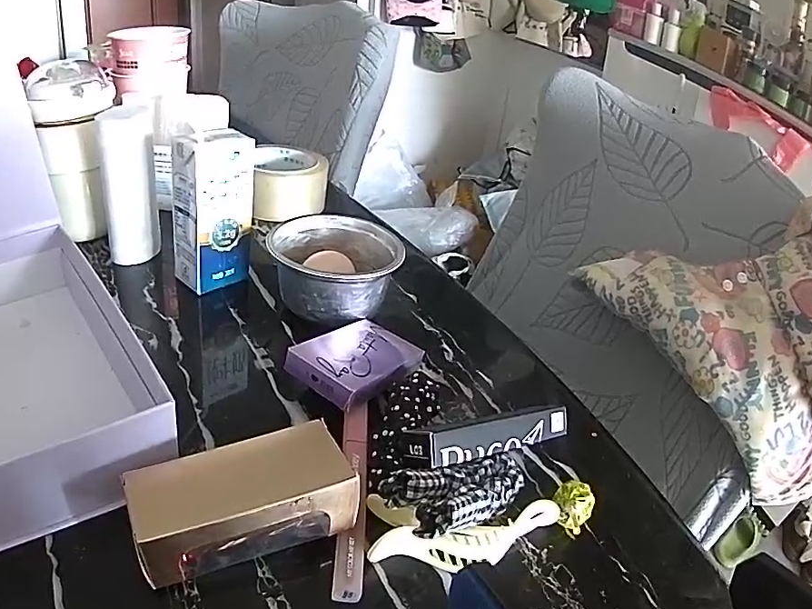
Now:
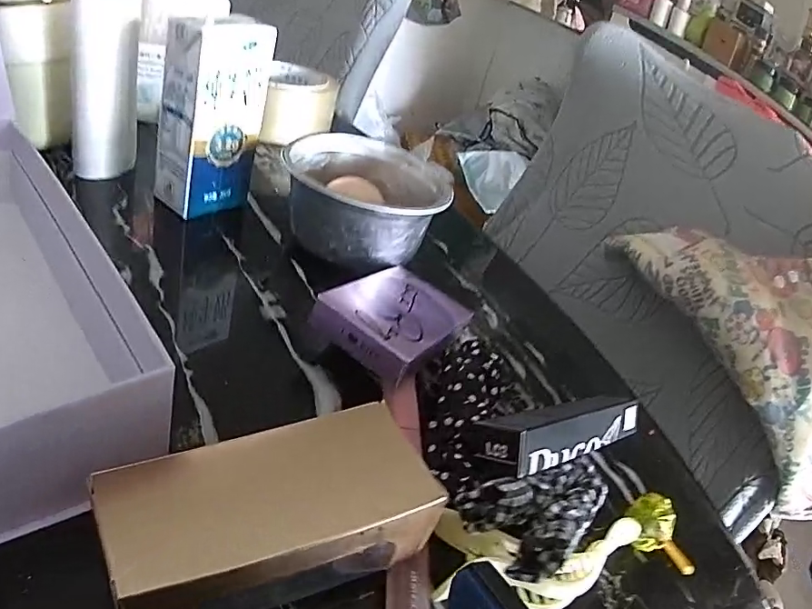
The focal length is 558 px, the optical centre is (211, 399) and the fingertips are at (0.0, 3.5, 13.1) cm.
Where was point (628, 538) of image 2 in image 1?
[551, 517]
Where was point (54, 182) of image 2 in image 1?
[91, 272]
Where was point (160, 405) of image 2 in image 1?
[169, 427]
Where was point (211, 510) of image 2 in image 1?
[199, 490]
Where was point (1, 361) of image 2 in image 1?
[61, 406]
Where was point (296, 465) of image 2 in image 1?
[257, 462]
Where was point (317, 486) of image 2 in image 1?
[269, 474]
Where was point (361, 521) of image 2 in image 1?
[296, 494]
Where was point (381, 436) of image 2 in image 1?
[316, 441]
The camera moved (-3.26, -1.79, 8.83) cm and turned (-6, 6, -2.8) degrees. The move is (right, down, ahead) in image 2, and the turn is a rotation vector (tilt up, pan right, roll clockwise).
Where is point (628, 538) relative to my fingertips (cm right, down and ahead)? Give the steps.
Same point in image 1: (551, 517)
Lens distortion: too large to triangulate
Depth ≈ 18.6 cm
Right of the camera ≈ 18.0 cm
Down from the camera ≈ 6.0 cm
Offset = (right, down, depth) - fingertips = (18.0, 6.0, 18.6) - (0.0, 3.5, 13.1) = (18.0, 2.5, 5.5) cm
Is that point where the fingertips would close? no
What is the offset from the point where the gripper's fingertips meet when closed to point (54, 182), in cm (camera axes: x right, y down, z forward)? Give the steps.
Same point in image 1: (91, 272)
Lens distortion: too large to triangulate
Depth ≈ 23.7 cm
Right of the camera ≈ -7.3 cm
Down from the camera ≈ -10.0 cm
Offset = (right, down, depth) - fingertips = (-7.3, -10.0, 23.7) - (0.0, 3.5, 13.1) = (-7.3, -13.5, 10.6) cm
Is that point where the fingertips would close? no
